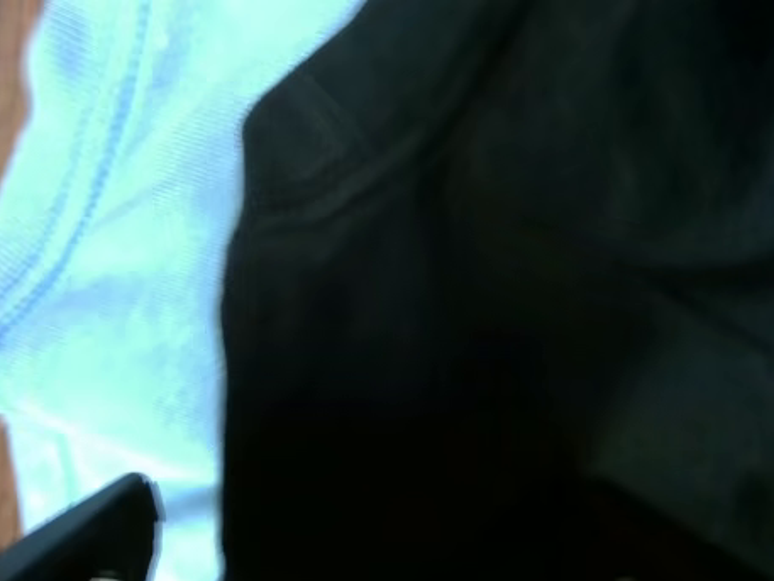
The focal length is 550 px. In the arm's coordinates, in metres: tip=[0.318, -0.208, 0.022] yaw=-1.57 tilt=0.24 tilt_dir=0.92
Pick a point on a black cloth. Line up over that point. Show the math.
Black cloth: at (569, 261)
Going straight down, the gripper lands at: (384, 437)
Offset right in the image: about 0.033 m
Offset up in the image: about 0.039 m
Image right, in the arm's axes = (cos(yaw), sin(yaw)) = (cos(-1.57), sin(-1.57)) = (0.001, -1.000)
Image up, in the arm's axes = (-sin(yaw), cos(yaw)) = (1.000, 0.001)
Move = offset right * image right + offset up * image up = 0.033 * (0.001, -1.000) + 0.039 * (1.000, 0.001) = (0.039, -0.033) m
Goal = tip + move = (0.318, -0.208) + (0.039, -0.033) = (0.357, -0.241) m
Length of the move = sqrt(0.039^2 + (-0.033)^2) = 0.051 m
Lined up to begin with (within 0.02 m)? 0.051 >= 0.02, so no
